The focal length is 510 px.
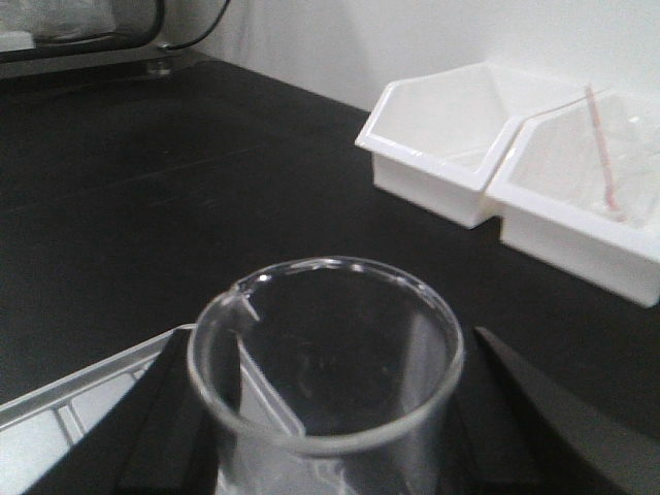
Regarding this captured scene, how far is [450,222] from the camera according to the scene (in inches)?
20.04

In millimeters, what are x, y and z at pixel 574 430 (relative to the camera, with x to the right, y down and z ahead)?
(34, 27, 71)

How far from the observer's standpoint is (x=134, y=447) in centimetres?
7.4

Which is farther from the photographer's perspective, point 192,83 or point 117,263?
point 192,83

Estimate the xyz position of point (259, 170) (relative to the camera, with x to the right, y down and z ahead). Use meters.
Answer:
(-0.083, -0.072, 0.607)

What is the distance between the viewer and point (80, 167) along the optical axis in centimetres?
59.5

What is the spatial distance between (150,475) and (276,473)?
0.019 m

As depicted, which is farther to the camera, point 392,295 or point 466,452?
point 392,295

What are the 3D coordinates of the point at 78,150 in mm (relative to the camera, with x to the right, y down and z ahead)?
(-312, -102, 642)

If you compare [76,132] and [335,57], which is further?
[335,57]

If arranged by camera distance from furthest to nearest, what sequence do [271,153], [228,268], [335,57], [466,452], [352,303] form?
1. [335,57]
2. [271,153]
3. [228,268]
4. [352,303]
5. [466,452]

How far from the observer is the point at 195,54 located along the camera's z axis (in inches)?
43.14

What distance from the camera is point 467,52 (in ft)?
2.224

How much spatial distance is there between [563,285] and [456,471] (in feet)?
1.263

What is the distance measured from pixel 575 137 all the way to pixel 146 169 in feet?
1.517

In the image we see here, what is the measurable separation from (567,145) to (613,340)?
0.206 meters

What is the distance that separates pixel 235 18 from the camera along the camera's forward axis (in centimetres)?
100.9

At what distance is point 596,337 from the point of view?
1.213 ft

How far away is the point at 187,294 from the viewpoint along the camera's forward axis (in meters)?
0.393

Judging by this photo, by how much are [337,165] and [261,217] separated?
0.527ft

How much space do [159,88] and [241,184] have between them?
1.402 ft

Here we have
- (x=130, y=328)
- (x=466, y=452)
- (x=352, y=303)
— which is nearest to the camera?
(x=466, y=452)

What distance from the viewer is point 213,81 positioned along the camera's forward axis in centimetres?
95.5
